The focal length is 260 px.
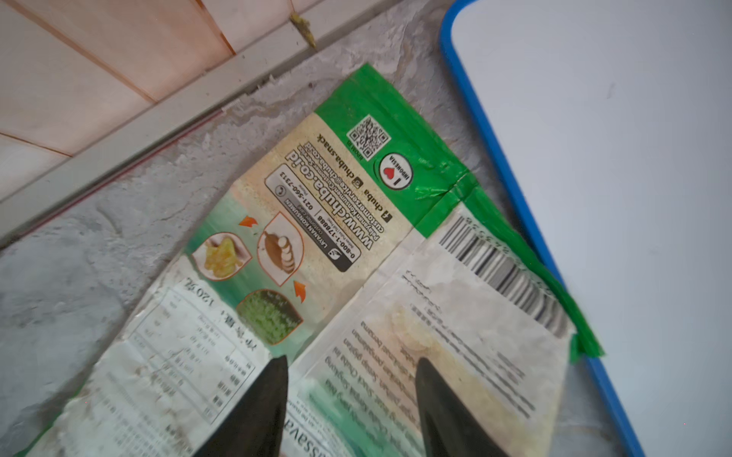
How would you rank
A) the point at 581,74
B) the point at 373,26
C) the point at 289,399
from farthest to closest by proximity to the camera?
the point at 373,26 > the point at 581,74 > the point at 289,399

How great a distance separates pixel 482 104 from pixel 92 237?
22.7 centimetres

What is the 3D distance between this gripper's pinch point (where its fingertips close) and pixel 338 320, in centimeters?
4.0

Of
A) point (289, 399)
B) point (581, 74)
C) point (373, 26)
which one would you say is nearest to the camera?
point (289, 399)

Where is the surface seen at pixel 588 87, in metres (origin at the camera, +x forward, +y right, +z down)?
(0.122, 0.113, -0.061)

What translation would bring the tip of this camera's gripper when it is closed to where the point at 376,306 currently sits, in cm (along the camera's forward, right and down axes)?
(3.9, 1.2, -1.1)

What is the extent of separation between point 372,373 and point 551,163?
0.422ft

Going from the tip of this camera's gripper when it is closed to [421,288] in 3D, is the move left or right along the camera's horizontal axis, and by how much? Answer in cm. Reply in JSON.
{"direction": "right", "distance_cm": 3.6}

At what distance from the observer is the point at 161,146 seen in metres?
0.152

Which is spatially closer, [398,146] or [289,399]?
[289,399]

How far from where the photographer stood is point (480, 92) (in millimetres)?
125

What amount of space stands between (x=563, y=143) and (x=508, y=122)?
28mm

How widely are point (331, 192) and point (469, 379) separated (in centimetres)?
10.8

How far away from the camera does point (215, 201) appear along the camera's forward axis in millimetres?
147

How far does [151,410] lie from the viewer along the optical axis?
138 millimetres

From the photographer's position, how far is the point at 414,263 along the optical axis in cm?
13.9

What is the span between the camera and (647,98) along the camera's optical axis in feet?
0.393

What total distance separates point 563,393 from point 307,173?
6.94 inches

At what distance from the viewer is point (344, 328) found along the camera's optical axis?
13.3cm

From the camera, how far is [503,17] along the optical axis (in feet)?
0.408

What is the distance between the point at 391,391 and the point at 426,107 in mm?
138

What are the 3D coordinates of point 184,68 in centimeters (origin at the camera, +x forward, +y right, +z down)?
(15.3, -10.0, -8.8)

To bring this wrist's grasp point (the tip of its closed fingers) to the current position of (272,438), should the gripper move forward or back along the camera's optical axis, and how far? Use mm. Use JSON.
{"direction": "back", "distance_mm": 32}

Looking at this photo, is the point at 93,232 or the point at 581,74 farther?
the point at 93,232

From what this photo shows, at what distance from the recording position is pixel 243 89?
0.150m

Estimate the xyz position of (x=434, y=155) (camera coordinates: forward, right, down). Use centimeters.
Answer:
(13.6, 4.4, -3.5)
